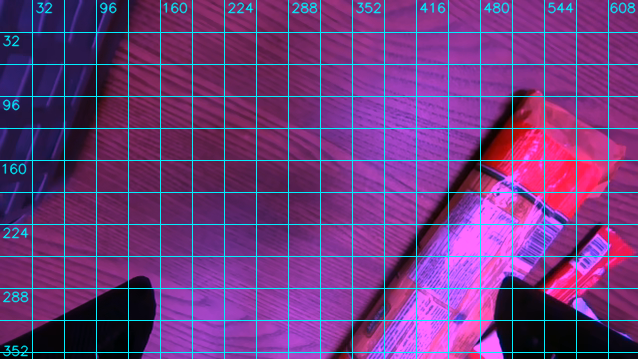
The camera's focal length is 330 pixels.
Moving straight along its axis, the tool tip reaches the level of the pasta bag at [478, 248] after 11.8 centimetres.
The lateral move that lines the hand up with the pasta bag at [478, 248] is 11.6 centimetres right.
